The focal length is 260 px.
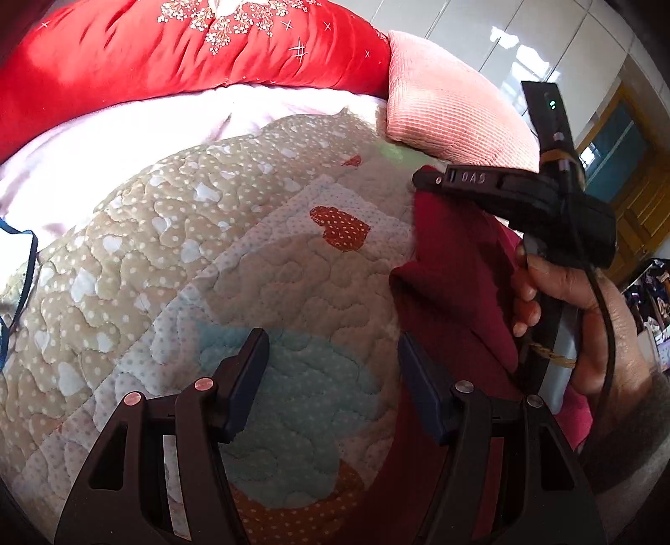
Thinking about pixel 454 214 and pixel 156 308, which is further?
pixel 454 214

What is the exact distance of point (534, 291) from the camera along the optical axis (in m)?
0.134

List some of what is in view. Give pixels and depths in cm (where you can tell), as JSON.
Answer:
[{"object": "pink pillow", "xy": [452, 109], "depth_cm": 27.2}, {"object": "quilted bedspread", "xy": [209, 260], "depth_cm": 13.0}, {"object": "red embroidered duvet", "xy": [188, 55]}, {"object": "dark blue strap", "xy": [29, 278]}, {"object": "dark red garment", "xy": [456, 268]}]

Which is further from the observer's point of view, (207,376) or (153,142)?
(153,142)

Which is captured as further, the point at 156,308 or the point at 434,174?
the point at 434,174

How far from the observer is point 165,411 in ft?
0.205

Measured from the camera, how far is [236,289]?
0.128 metres

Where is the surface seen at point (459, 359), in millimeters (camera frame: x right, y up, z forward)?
(78, -51, 138)

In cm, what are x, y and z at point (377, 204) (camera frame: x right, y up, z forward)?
(4.1, 6.2, 21.9)

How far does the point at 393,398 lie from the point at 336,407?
3.3cm

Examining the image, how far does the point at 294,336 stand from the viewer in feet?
0.412

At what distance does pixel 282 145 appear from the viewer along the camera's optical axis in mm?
222

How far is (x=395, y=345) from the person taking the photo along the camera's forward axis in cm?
14.3

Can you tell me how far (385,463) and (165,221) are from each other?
0.178m

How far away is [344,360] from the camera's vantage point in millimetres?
128

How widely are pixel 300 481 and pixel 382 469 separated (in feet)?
0.134

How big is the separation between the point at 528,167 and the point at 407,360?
0.436 m

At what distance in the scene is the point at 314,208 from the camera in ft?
0.610
